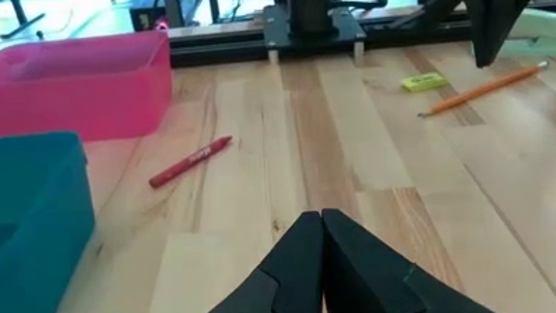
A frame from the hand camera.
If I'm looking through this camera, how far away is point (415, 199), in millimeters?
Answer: 317 mm
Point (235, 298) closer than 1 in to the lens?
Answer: No
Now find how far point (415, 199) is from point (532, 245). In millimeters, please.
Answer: 77 mm
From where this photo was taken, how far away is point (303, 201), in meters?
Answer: 0.324 m
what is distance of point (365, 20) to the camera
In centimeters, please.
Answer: 61.2 cm
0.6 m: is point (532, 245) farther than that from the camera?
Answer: No
